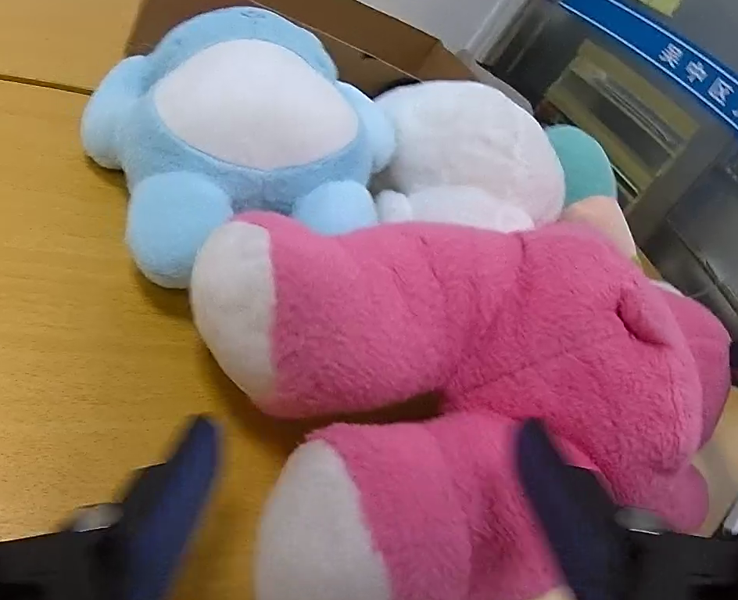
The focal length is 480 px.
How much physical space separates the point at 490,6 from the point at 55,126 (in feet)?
4.13

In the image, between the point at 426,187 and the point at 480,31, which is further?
the point at 480,31

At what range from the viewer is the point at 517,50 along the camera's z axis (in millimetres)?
1216

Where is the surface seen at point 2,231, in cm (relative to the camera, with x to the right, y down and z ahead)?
(-15.9, -2.8, 16.3)

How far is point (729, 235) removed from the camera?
77.1 cm

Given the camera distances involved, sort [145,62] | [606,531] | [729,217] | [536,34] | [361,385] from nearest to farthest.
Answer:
[606,531], [361,385], [145,62], [729,217], [536,34]

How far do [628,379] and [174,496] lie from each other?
14.7cm

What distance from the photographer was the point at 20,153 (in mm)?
195

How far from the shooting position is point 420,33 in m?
0.65

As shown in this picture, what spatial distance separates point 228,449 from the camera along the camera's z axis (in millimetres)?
162

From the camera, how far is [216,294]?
5.63 inches

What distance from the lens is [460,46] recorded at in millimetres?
1203

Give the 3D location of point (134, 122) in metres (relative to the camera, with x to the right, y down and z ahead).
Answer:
(-0.108, -0.081, 0.191)

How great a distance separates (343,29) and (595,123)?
742 millimetres

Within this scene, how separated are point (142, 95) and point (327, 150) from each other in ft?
0.32

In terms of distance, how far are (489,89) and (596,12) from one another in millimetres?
1085

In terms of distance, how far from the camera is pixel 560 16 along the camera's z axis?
1110mm

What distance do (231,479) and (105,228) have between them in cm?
12.8

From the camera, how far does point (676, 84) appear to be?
0.85m

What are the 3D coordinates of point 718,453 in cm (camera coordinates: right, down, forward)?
(40.7, 18.2, 43.3)

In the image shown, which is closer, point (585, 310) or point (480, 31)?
point (585, 310)

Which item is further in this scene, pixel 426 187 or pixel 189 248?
pixel 426 187

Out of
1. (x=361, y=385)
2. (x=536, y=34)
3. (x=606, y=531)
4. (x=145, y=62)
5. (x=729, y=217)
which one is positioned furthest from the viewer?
(x=536, y=34)
